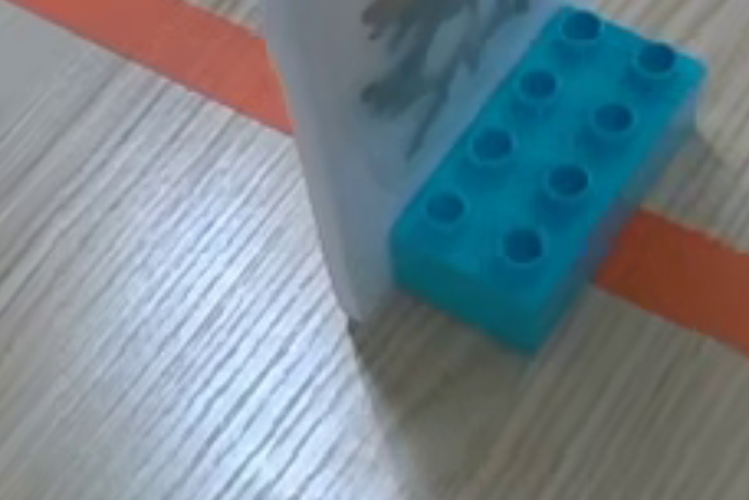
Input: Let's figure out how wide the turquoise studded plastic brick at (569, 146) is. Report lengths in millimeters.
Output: ~34mm.
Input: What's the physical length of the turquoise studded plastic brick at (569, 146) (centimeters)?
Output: ~6.6cm.
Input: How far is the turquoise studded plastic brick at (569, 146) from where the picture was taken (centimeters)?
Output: ~24.4cm.
